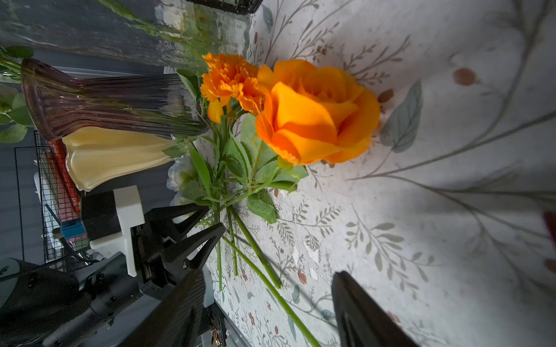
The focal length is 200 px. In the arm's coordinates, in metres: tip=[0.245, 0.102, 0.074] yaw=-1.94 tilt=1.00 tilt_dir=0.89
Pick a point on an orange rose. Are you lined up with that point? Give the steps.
Orange rose: pixel (316, 110)
Going straight down, the gripper lands at: (356, 237)
Gap right in the picture ≈ 0.002 m
Gap up in the picture ≈ 0.076 m
Picture right, in the arm's axes = (cos(yaw), sin(yaw)) = (cos(-1.94), sin(-1.94)) = (-0.361, -0.933)
Picture up, in the arm's axes = (-sin(yaw), cos(yaw)) = (0.933, -0.361)
Move = gap right × picture right + gap up × picture up = 0.002 × (-0.361, -0.933) + 0.076 × (0.933, -0.361) = (0.070, -0.029) m
Target = tip + move = (0.245, 0.102) + (0.070, -0.029) = (0.315, 0.073) m
Length of the move = √(0.070² + (-0.029)²) = 0.076 m
Lined up (within 0.02 m)? 0.076 ≥ 0.02, so no
